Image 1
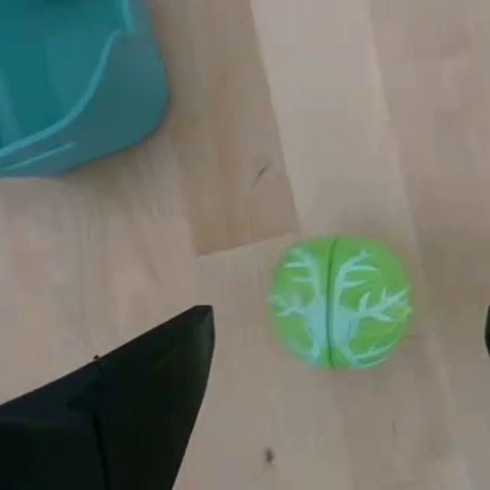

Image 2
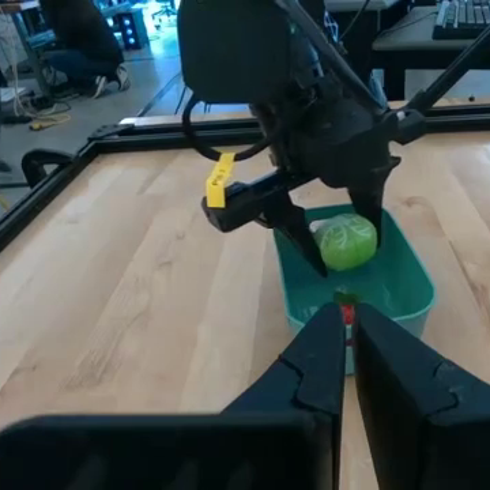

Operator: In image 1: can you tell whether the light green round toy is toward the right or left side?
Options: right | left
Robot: right
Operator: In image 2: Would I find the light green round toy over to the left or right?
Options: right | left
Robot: right
